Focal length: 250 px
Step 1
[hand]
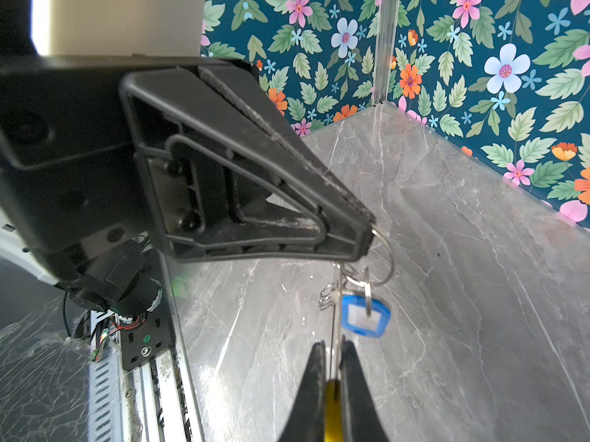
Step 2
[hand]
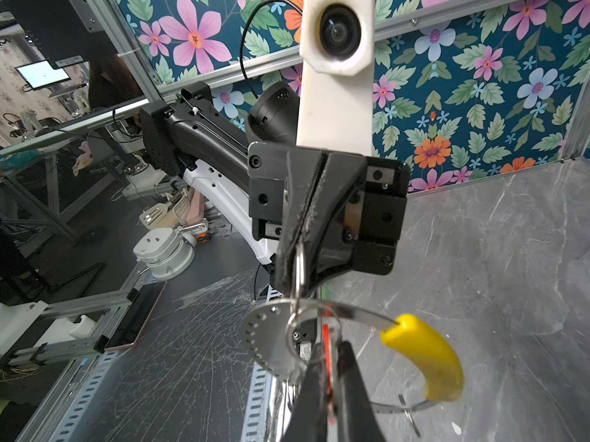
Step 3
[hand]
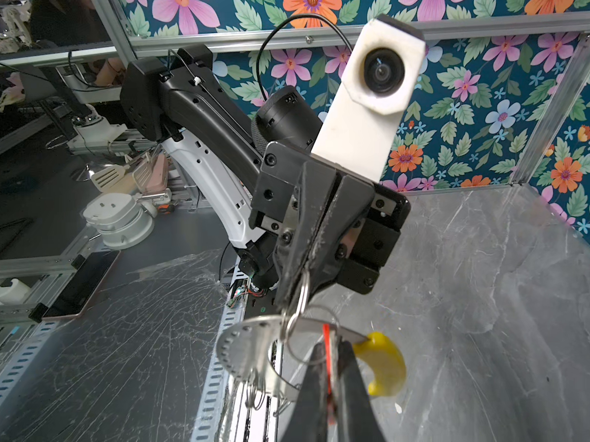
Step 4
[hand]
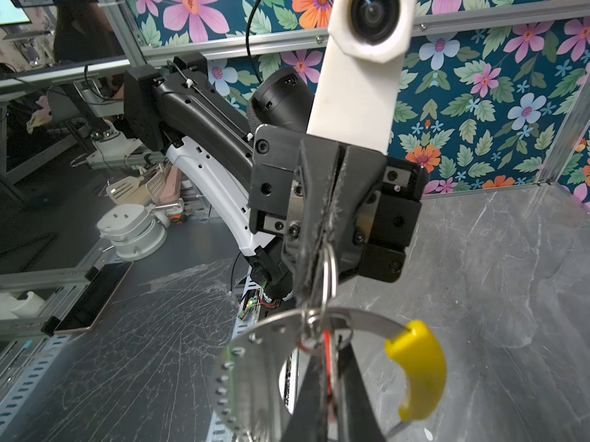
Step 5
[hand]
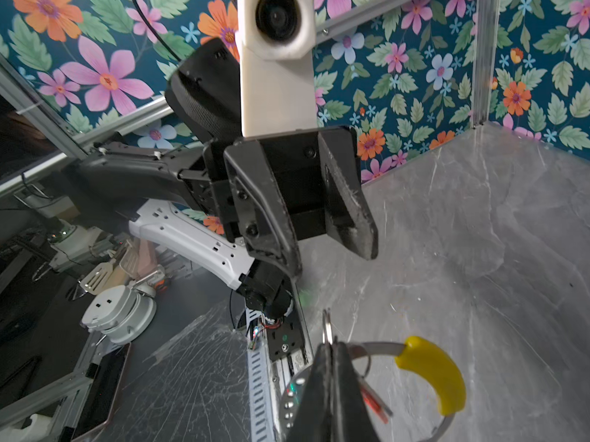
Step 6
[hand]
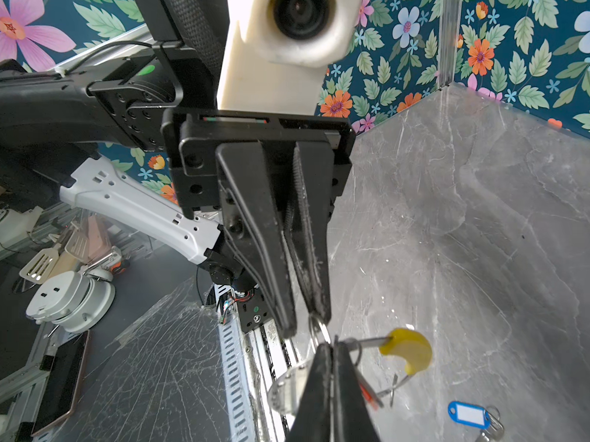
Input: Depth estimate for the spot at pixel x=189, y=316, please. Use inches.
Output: 22.3
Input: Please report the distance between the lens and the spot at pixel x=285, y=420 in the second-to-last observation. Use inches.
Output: 2.5
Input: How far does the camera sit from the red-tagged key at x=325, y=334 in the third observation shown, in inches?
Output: 3.6
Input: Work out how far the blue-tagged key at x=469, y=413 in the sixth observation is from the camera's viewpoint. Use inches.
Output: 11.8
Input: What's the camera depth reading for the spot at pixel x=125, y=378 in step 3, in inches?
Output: 19.2
